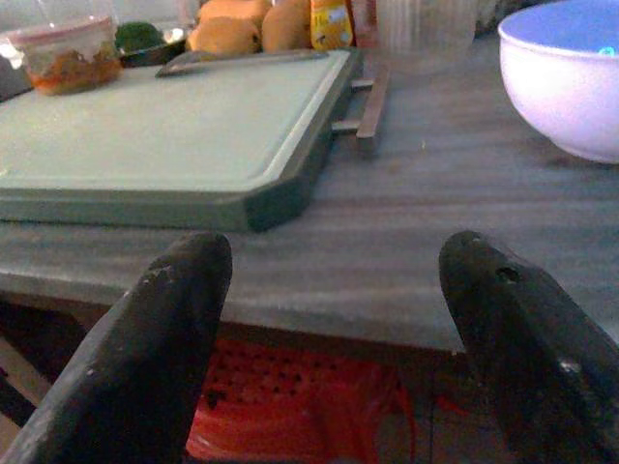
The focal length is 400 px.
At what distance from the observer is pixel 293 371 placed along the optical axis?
0.458 meters

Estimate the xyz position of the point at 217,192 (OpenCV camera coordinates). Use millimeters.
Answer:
(-48, -20, 201)

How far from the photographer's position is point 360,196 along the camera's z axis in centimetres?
21.9

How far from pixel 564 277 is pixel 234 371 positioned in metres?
0.389

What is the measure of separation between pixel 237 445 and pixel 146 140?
32.9 centimetres

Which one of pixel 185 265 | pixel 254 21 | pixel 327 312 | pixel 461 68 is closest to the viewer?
pixel 185 265

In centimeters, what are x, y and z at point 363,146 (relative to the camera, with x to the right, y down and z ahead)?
(3.1, -5.2, 24.4)

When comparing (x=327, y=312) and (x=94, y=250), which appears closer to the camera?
(x=327, y=312)

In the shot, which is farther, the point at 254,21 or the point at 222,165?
the point at 254,21

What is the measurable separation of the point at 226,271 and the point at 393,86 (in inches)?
11.81

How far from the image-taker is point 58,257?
210 mm

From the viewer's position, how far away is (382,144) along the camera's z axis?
0.861 ft

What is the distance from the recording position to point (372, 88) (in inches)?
12.23

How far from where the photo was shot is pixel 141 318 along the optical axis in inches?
2.51

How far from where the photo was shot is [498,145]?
240 millimetres

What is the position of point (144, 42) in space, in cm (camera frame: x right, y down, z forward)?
(-22.0, -24.9, 52.3)

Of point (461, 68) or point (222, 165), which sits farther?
point (461, 68)

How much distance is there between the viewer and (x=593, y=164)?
20.8cm

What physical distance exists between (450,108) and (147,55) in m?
0.392

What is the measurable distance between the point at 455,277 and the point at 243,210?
0.415 ft

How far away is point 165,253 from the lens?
0.280ft

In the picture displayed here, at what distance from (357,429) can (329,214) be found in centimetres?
36.1

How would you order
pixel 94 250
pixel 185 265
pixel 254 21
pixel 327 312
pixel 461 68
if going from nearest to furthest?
pixel 185 265, pixel 327 312, pixel 94 250, pixel 461 68, pixel 254 21
